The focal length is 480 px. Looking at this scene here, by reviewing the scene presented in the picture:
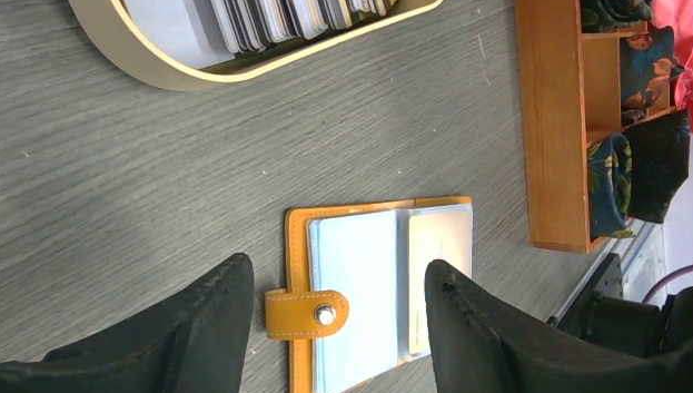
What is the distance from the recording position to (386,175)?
0.945 feet

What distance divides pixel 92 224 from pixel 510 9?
0.340 m

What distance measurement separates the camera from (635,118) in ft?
1.458

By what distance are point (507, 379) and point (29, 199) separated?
16.3 cm

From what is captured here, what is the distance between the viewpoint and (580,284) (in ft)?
1.674

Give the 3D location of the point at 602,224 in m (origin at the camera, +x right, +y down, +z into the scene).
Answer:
(0.205, 0.022, 0.384)

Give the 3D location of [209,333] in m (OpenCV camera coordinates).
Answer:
(-0.028, 0.028, 0.099)

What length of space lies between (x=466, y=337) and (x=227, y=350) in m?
0.057

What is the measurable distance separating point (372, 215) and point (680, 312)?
351 mm

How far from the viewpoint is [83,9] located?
0.507 feet

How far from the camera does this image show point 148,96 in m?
0.189

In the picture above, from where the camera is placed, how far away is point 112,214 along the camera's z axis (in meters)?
0.181

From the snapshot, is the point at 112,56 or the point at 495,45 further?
the point at 495,45

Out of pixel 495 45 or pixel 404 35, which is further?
pixel 495 45

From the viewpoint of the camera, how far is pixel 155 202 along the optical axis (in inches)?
7.58

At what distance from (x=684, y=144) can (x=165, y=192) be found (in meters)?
0.391

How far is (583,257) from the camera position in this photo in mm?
514

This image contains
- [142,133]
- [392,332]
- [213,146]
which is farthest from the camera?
[392,332]

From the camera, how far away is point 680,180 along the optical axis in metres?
0.384

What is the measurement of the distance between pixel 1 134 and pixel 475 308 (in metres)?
0.158

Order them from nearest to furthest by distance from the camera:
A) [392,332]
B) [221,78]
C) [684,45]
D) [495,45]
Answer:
[221,78]
[392,332]
[495,45]
[684,45]

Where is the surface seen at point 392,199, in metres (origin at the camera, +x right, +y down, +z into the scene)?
(0.028, 0.002, 0.292)

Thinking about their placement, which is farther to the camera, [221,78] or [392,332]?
[392,332]
